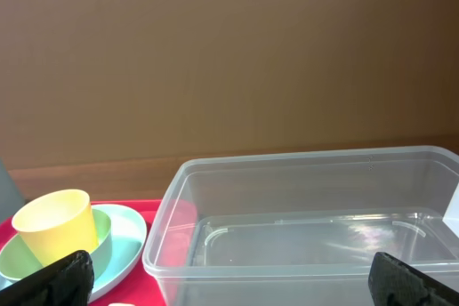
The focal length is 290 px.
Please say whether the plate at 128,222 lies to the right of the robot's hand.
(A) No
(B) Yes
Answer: (A) No
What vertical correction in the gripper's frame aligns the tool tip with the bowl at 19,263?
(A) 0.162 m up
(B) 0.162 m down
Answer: (B) 0.162 m down
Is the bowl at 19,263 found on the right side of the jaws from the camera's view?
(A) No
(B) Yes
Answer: (A) No
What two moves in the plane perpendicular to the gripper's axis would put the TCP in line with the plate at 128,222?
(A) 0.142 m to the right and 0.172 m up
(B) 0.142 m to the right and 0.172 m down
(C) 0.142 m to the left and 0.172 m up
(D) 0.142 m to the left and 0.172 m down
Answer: (D) 0.142 m to the left and 0.172 m down
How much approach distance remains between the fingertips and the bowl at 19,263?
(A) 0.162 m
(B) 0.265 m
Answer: (A) 0.162 m
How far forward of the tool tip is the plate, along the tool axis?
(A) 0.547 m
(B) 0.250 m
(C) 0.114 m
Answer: (B) 0.250 m
